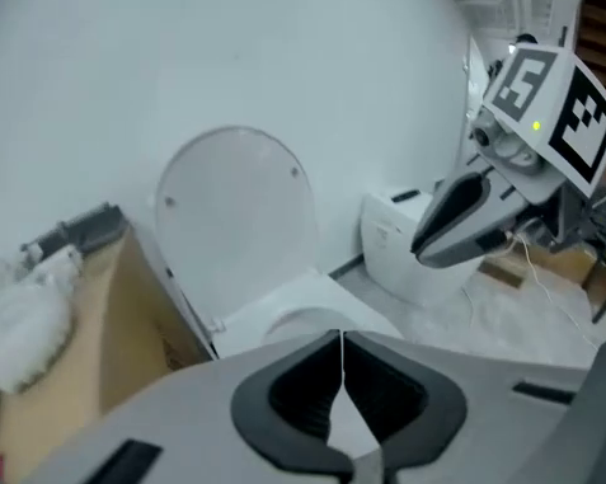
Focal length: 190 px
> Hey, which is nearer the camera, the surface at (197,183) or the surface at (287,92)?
the surface at (197,183)
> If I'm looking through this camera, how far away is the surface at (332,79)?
~65.3 cm
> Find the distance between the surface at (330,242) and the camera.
~100.3 cm
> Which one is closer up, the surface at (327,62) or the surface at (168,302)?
the surface at (168,302)
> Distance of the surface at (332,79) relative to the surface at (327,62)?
~7.3 cm
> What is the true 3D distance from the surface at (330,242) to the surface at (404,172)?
~76.9 cm
